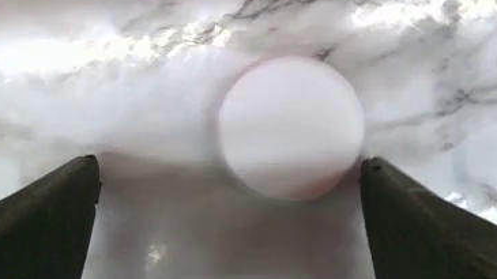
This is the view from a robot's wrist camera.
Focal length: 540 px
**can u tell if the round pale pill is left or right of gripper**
Right for the round pale pill.

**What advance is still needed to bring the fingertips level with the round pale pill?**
0.5 inches.

